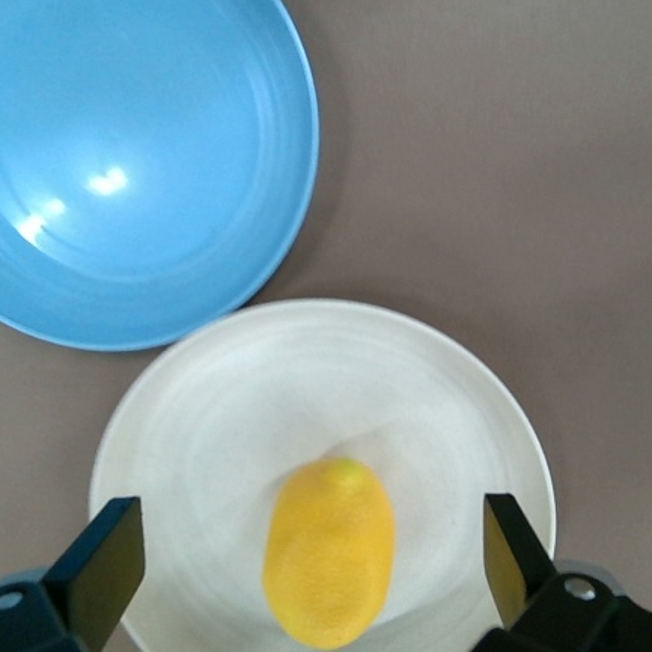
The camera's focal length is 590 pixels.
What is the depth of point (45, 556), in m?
0.313
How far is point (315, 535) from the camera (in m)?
0.237
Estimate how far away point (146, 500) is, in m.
0.290
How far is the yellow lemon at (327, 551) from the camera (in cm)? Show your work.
Actual span ≈ 5.6 cm
Opposite edges: (266, 541), (393, 562)
Apparent span = √((393 - 266)² + (562 - 541)²) = 129 px
Depth = focal length · actual span / apparent span = 590 · 5.6 / 129 = 25.6 cm
